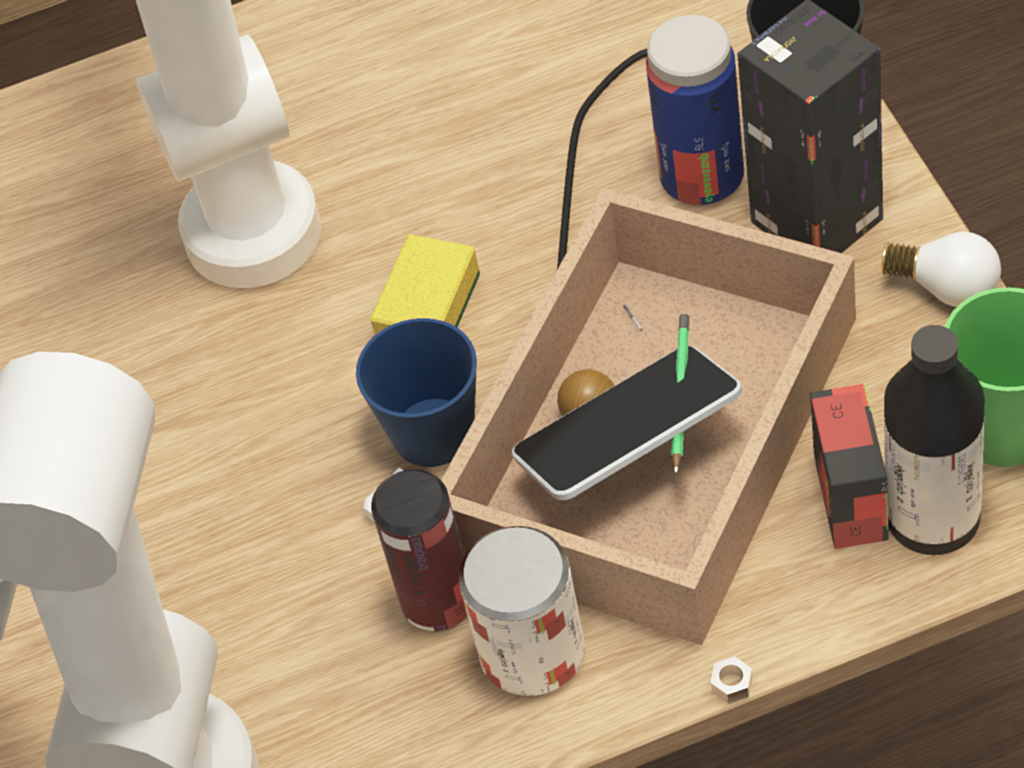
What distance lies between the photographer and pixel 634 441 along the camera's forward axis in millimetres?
1844

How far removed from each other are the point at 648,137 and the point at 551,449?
347 mm

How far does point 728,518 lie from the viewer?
1.789 m

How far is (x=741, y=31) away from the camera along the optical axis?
215.1 cm

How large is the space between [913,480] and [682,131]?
356mm

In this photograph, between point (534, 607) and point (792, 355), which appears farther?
point (792, 355)

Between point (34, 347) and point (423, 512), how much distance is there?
44.7 cm

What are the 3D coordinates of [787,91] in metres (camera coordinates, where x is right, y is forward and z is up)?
(0.194, 1.855, 0.206)

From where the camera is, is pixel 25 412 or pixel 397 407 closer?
pixel 25 412

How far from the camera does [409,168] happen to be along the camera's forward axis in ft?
6.921

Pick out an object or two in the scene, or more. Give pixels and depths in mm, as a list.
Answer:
- cup [421, 383]: 1955 mm
- jar [695, 109]: 1953 mm

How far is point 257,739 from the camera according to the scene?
1.820 m

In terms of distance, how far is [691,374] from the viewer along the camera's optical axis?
6.186 feet

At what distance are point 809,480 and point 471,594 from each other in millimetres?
292

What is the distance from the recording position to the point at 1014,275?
2.957 m

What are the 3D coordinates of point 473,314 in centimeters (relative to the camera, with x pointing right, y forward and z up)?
(-3.0, 201.5, 5.3)

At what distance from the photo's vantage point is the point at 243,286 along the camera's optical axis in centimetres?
205.2

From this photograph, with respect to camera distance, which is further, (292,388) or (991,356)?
(292,388)
